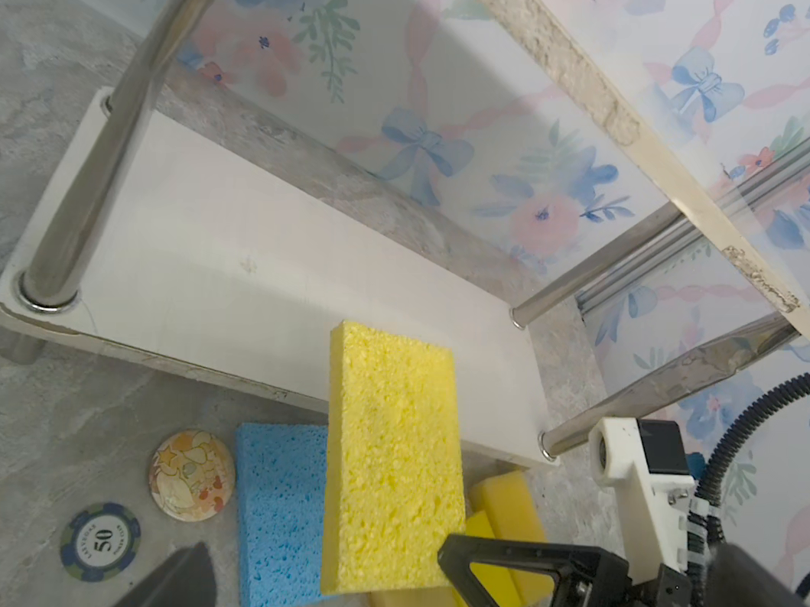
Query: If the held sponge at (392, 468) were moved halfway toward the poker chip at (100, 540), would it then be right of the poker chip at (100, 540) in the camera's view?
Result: yes
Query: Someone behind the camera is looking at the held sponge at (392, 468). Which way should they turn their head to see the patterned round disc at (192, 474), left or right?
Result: left
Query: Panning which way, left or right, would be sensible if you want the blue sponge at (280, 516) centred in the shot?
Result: left
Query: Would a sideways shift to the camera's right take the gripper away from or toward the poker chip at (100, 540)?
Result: away from
